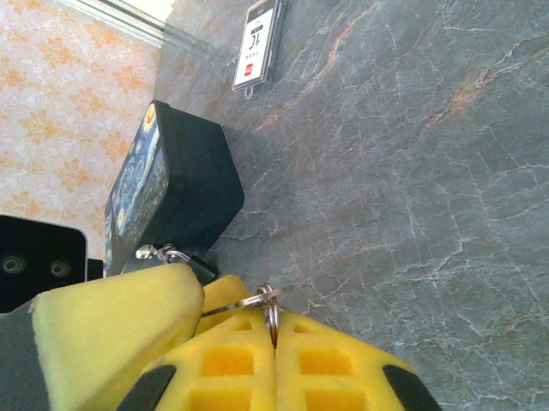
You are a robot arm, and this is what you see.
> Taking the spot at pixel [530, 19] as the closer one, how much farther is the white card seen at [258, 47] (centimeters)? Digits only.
16.6
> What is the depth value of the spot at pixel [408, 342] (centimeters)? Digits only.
16.7
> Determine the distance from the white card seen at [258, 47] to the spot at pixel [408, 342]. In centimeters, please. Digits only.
27.6
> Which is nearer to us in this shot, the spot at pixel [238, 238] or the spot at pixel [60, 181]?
spot at pixel [238, 238]
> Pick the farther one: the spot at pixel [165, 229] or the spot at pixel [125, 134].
spot at pixel [125, 134]
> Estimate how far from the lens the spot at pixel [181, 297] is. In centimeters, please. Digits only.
8.2
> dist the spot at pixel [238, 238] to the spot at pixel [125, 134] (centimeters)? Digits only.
47.1
